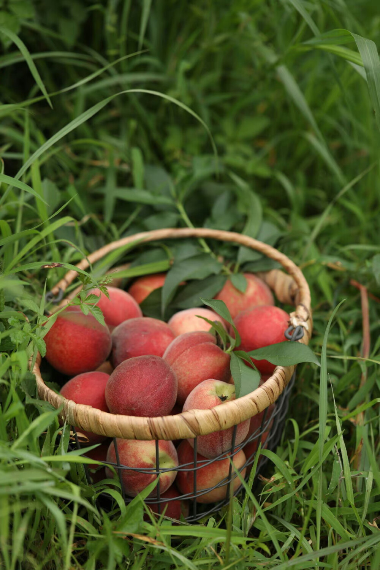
dist the green leaf @ <324, 382> to the basket @ <195, 417>?
A. 0.19 meters
B. 0.13 meters
C. 0.29 meters
B
Using depth, how far is the peach @ <208, 401> from the serrated leaf @ <285, 354>?
A. 0.19 meters
B. 0.09 meters
B
Using depth, how far is the point at <129, 453> from the point at <371, 60>?
A. 0.45 meters
B. 0.23 meters
A
Give me the direct distance from the point at <75, 412> to the point at <193, 340>.
A. 0.16 meters
B. 0.11 meters
C. 0.07 meters
A
How far away from the viewer does the basket @ <195, 417> sit?
A. 0.64 meters
B. 1.40 meters
A
0.35 meters — is the peach @ <208, 401> closer than that to the camera?
A. No
B. Yes
A
So how far away from us is the green leaf @ <324, 382> in this picture?
A. 2.47 meters
B. 0.36 meters
C. 1.29 meters
D. 0.68 meters
D
